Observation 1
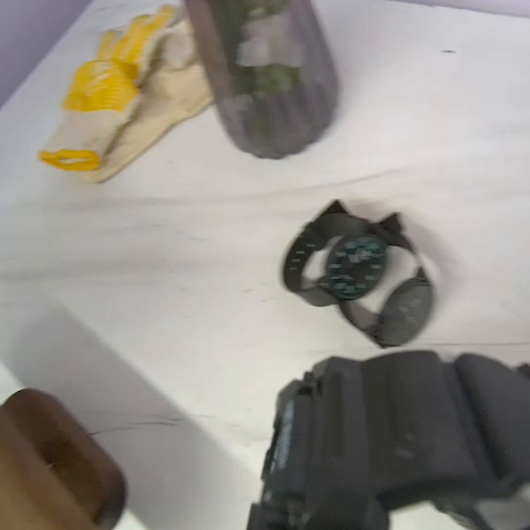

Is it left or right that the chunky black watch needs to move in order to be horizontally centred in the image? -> Left
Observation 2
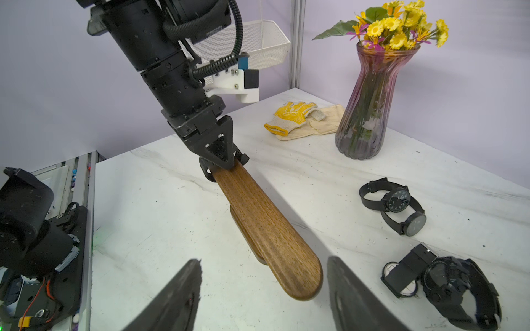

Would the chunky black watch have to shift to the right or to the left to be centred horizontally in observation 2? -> Left
